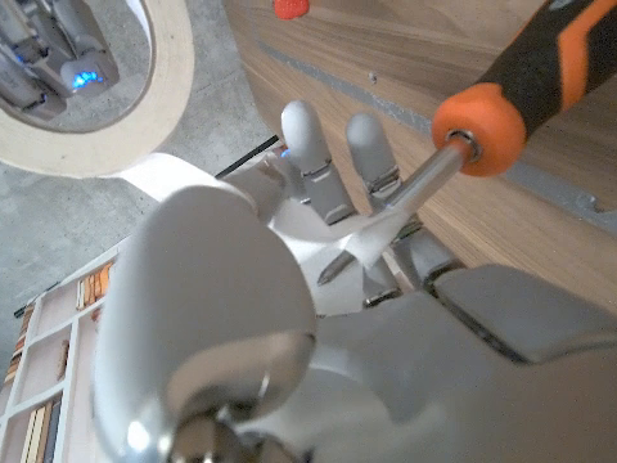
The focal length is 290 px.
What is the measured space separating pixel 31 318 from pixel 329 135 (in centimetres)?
91.1

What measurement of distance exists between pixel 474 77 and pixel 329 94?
0.255 m

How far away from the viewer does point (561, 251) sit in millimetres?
248

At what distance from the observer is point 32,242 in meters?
0.824

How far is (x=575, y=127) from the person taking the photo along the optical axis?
20.1cm

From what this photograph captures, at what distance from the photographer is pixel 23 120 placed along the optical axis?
0.365ft

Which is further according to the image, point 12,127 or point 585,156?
point 585,156

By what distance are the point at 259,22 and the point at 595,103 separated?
577 mm

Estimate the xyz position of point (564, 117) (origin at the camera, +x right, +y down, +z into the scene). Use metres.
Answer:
(0.159, -0.065, 0.203)

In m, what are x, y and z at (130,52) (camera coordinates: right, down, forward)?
(-0.466, -0.430, 0.704)

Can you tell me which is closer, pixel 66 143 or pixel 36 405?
pixel 66 143

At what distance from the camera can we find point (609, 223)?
0.209m

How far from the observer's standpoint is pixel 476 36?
22.6 cm

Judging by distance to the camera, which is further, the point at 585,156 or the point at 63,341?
the point at 63,341

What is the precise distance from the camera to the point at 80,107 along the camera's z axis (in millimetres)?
710

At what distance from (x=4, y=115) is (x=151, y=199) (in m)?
0.934

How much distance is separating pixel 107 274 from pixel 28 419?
337 millimetres

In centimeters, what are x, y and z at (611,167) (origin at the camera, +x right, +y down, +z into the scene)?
(17.7, -3.4, 19.5)

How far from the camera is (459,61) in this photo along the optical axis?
0.246 metres

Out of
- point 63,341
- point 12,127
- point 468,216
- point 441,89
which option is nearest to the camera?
point 12,127

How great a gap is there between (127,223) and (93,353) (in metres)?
0.498

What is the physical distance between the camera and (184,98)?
138mm

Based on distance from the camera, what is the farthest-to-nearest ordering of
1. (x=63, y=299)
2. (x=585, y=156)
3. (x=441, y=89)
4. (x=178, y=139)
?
(x=178, y=139) → (x=63, y=299) → (x=441, y=89) → (x=585, y=156)
